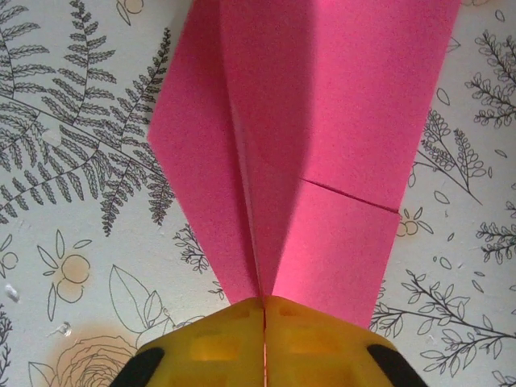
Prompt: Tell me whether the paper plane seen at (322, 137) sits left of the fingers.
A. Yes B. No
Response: B. No

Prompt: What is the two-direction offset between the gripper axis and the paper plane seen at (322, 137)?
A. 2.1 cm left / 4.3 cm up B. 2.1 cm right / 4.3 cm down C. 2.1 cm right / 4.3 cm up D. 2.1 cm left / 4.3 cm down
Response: C. 2.1 cm right / 4.3 cm up

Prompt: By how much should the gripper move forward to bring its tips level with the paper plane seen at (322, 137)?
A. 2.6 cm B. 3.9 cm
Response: B. 3.9 cm

